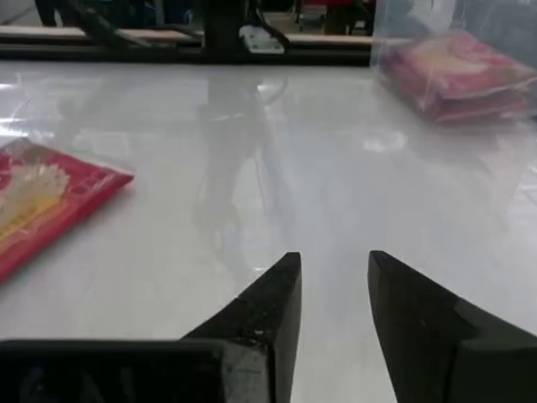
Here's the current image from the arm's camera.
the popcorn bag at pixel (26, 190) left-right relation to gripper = Left.
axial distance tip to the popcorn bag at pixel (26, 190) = 12.4 cm.
